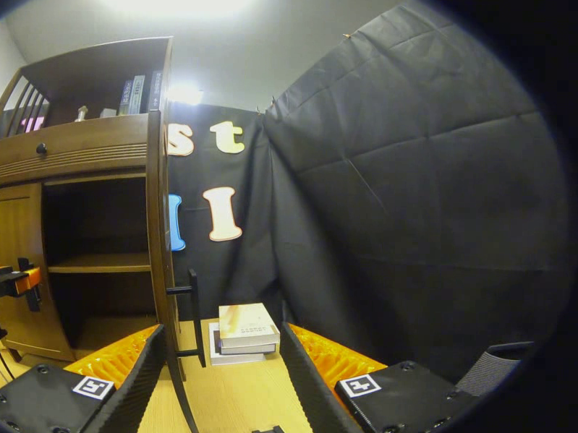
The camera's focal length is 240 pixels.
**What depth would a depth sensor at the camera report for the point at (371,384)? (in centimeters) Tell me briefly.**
The point at (371,384) has a depth from the camera of 6.5 cm.

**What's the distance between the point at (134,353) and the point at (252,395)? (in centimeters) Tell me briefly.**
A string stretched from the point at (134,353) to the point at (252,395) would measure 54.0 cm.

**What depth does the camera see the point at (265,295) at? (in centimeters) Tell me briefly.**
The point at (265,295) sits 128.2 cm from the camera.

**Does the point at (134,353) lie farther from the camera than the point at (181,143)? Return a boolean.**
false

